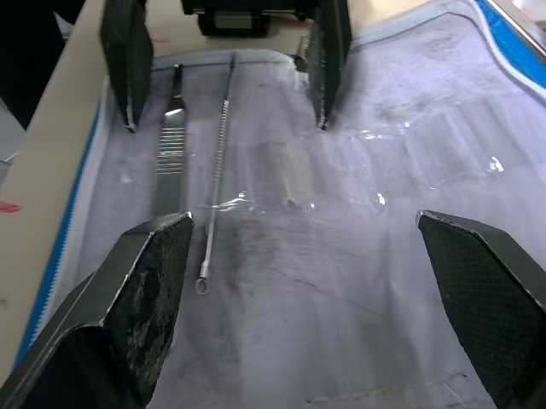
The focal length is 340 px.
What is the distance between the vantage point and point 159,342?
7.2 centimetres

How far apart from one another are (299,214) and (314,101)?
0.173 ft

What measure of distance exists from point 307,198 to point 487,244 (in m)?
0.057

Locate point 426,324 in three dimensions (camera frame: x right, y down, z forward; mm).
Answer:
(43, 34, 92)

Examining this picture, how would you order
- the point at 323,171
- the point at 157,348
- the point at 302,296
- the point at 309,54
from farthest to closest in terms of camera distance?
the point at 309,54 → the point at 323,171 → the point at 302,296 → the point at 157,348

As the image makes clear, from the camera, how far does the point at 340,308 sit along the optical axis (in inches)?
3.77

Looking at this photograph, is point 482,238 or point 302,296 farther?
point 302,296

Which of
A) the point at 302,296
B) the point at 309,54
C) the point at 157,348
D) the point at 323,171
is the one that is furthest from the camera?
the point at 309,54

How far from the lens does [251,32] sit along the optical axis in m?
0.174

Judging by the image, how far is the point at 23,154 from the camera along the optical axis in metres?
0.133

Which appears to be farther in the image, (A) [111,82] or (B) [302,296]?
(A) [111,82]

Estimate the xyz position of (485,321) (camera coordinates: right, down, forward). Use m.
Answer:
(0.045, 0.025, 0.070)

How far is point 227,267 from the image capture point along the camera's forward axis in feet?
0.335

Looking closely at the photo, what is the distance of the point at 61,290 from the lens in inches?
3.92

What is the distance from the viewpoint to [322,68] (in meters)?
0.130

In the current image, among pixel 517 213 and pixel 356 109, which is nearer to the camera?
pixel 517 213

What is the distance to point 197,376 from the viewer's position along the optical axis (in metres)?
0.085

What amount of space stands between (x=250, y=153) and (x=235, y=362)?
72mm

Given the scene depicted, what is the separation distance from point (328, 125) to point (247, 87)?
0.136ft

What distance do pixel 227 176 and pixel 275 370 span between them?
65 millimetres

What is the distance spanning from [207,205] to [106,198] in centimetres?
3.6

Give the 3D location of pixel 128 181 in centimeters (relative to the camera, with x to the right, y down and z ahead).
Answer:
(-5.1, -0.7, 11.8)

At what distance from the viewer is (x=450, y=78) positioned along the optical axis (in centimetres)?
13.9
